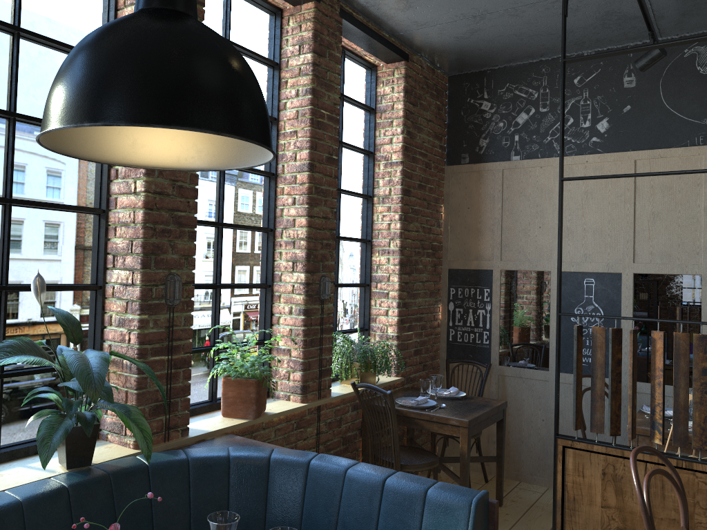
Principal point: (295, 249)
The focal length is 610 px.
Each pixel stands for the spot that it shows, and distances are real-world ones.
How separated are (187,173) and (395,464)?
216 cm

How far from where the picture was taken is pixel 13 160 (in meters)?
2.40

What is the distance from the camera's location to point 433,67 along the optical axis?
5.03 meters

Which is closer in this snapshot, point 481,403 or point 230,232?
point 230,232

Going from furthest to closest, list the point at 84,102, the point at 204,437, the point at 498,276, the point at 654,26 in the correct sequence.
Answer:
the point at 498,276 → the point at 654,26 → the point at 204,437 → the point at 84,102

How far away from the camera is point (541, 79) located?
4.80m

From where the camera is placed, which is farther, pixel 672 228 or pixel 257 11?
pixel 672 228

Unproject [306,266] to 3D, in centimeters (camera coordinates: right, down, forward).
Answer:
(6, 10, 358)

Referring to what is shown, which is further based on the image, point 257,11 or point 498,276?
point 498,276

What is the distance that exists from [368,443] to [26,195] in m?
2.71

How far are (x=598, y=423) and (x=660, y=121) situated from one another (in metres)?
2.53

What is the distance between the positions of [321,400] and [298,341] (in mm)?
395

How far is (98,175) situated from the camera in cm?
275

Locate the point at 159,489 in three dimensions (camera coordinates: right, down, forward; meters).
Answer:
(-0.53, 0.95, 2.39)

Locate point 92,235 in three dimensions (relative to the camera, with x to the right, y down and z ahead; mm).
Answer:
(-911, -61, 2732)

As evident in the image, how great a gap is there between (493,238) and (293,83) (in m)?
2.26

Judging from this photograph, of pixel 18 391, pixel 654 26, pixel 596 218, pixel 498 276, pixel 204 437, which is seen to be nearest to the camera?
pixel 18 391

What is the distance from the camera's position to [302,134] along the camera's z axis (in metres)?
3.63

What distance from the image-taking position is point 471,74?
203 inches

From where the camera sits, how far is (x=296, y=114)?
3669mm

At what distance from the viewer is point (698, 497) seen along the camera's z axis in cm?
261

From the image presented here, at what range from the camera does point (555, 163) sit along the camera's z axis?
4.69 metres

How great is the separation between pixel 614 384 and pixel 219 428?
1866mm
